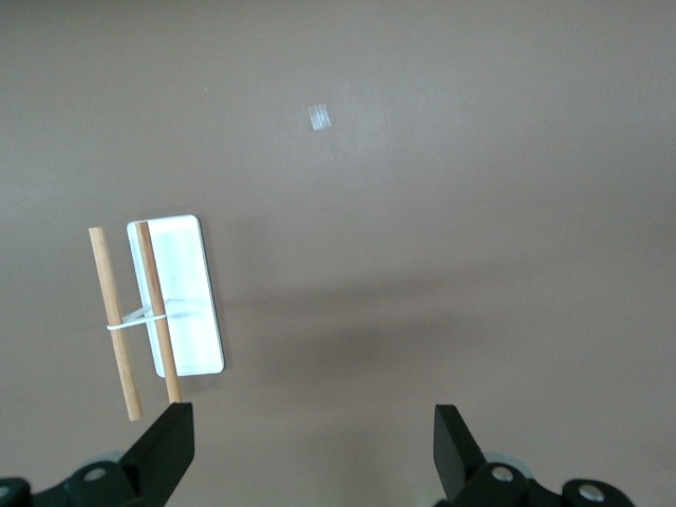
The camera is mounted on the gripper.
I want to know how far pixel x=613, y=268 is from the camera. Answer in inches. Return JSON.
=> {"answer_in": 21.9}
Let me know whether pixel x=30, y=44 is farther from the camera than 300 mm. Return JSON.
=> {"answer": true}
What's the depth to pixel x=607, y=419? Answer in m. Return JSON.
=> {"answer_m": 0.595}
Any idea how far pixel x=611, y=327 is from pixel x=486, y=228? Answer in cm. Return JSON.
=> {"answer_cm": 22.8}
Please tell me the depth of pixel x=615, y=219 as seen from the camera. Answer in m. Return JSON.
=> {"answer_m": 0.546}
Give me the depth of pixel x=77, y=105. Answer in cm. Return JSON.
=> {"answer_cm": 56.6}
